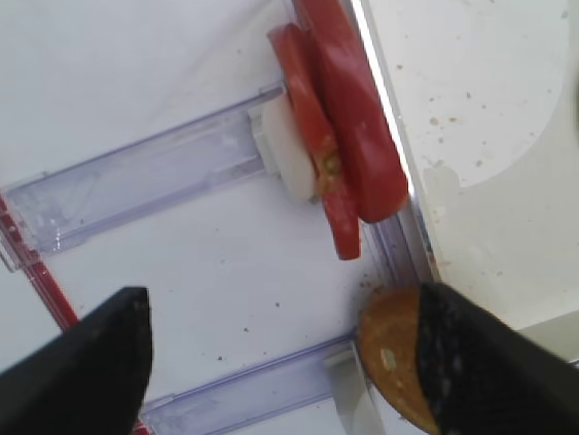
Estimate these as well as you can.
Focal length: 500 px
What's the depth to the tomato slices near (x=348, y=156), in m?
Around 0.173m.
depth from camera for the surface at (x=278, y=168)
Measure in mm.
192mm from the camera.
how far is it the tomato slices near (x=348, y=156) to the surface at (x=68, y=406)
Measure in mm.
I'd say 119mm.
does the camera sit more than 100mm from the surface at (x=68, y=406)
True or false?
False
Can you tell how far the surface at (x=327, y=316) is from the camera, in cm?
Close to 27.2cm.
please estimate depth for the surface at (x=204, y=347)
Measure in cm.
I'd say 27.5cm.
